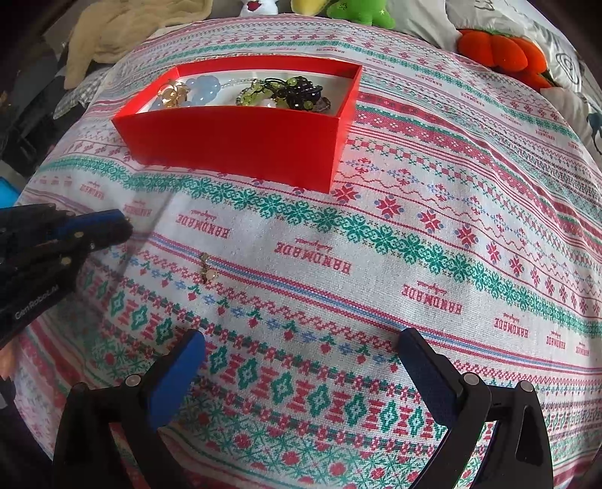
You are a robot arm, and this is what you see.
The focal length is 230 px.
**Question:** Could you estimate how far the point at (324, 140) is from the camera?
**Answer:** The point at (324, 140) sits about 4.0 in away.

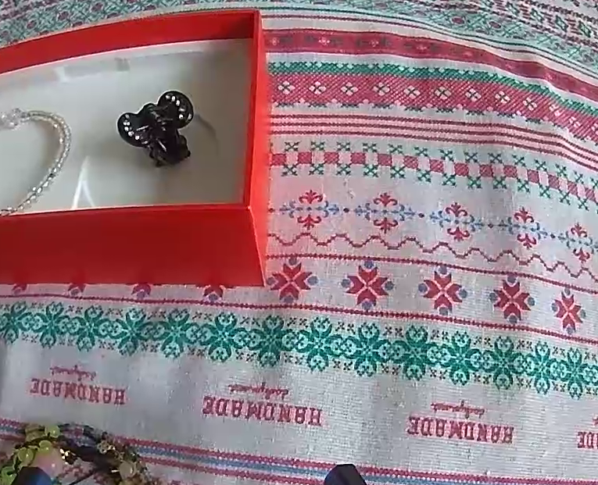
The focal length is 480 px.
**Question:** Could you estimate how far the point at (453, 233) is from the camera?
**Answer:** The point at (453, 233) sits about 7.4 in away.

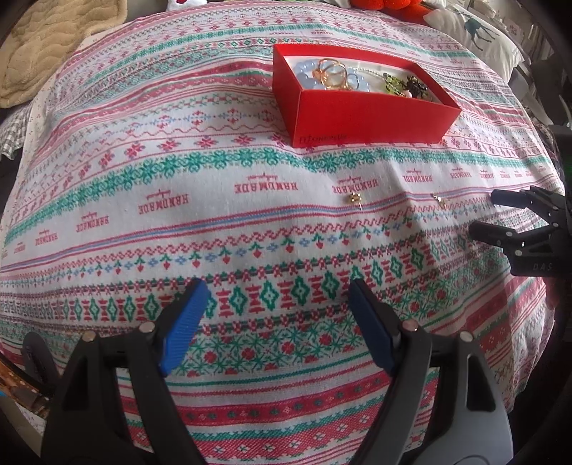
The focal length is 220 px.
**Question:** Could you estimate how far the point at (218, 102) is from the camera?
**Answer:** The point at (218, 102) sits about 6.7 in away.

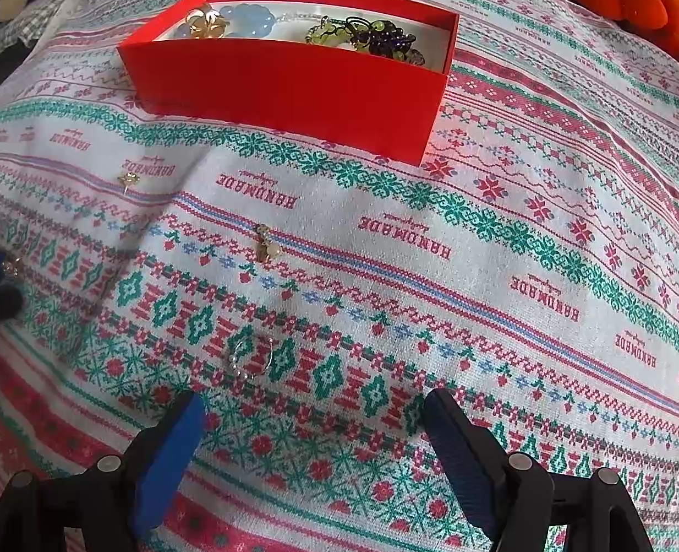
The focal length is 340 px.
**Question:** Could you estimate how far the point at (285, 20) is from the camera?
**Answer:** The point at (285, 20) sits about 6.6 in away.

